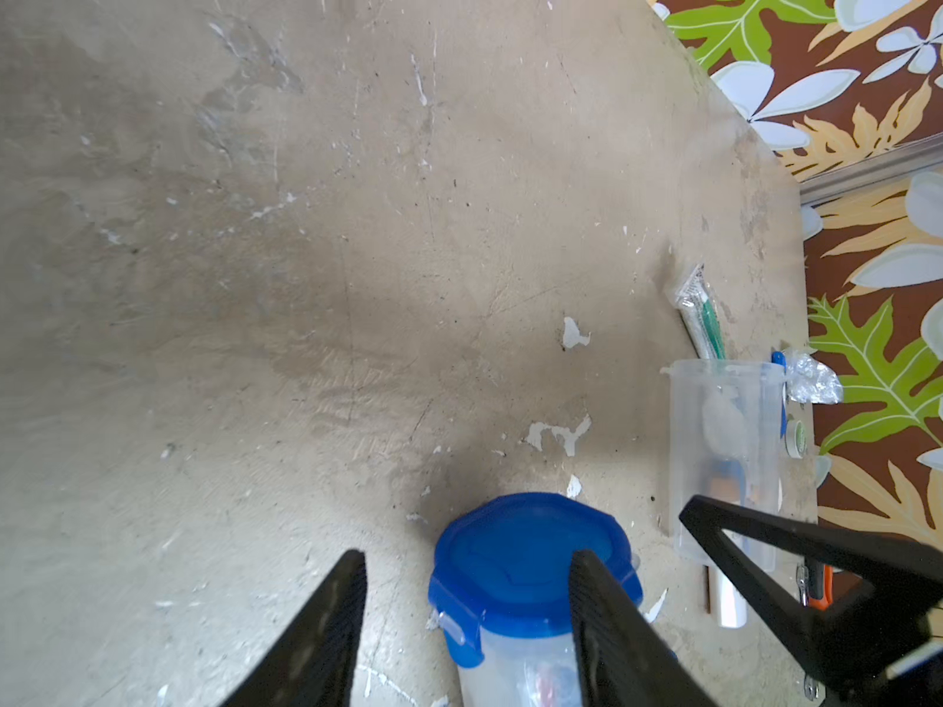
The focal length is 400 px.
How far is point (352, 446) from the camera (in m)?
0.183
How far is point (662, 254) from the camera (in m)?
0.364
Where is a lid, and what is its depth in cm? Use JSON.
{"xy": [505, 548], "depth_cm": 17.1}
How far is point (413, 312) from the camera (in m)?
0.207
